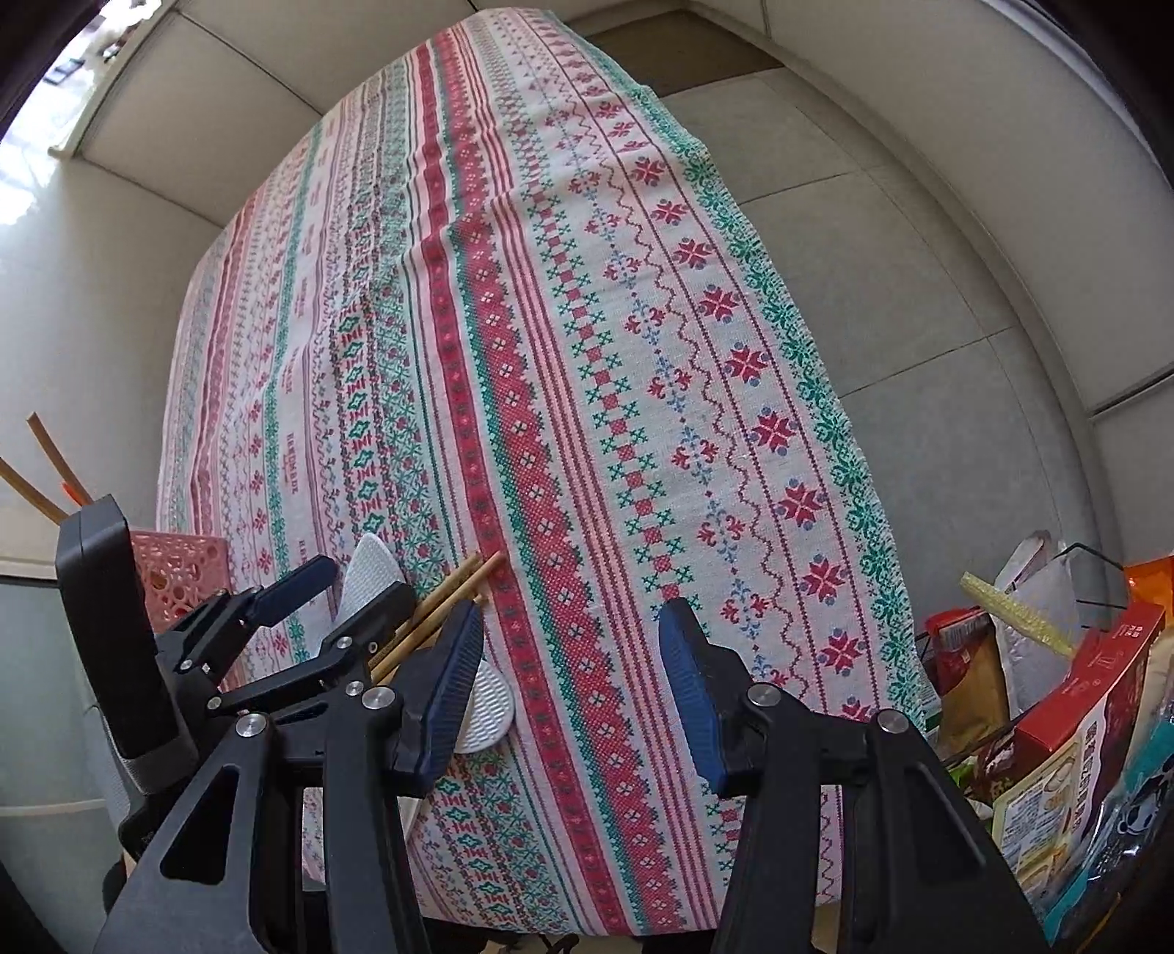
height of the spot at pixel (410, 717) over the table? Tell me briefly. Relative to the table, the height of the spot at pixel (410, 717) is 10.9 cm.
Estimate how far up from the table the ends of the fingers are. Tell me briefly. To bring its tips level with the table, the hand must descend 4.5 cm.
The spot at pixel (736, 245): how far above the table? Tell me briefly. Measured up from the table, the spot at pixel (736, 245) is at 0.0 cm.
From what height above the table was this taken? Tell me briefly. The lens's height over the table is 16.9 cm.
